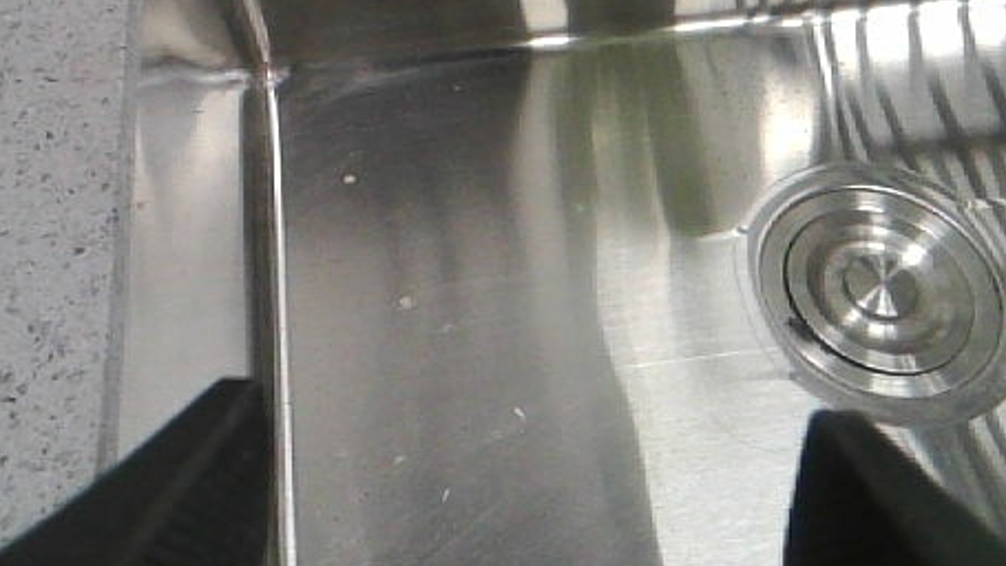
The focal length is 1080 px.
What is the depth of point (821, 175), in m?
0.538
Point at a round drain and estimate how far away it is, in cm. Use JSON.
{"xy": [878, 286], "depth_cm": 50.6}
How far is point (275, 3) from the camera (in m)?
0.509
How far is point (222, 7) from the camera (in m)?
0.475
